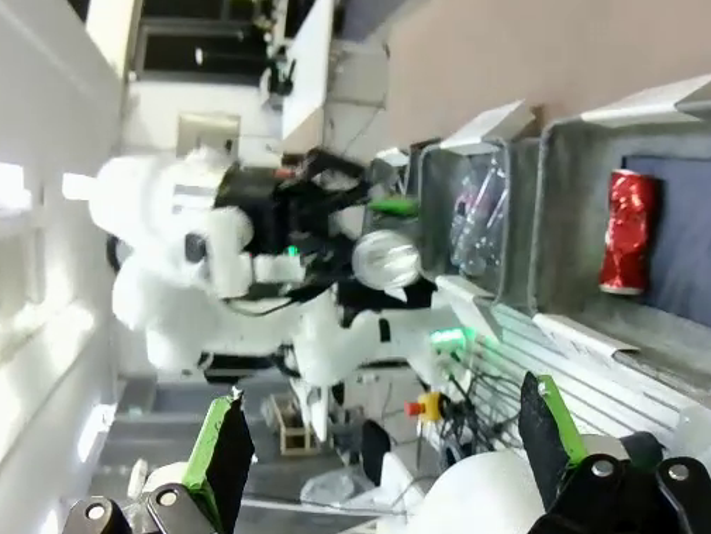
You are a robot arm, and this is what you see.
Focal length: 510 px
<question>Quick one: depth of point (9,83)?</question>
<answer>2.594 meters</answer>
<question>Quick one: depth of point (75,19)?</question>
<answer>3.784 meters</answer>
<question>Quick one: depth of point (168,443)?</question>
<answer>4.787 meters</answer>
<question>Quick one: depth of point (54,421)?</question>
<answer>3.367 meters</answer>
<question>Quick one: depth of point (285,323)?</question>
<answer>1.129 meters</answer>
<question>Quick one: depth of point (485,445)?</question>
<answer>1.057 meters</answer>
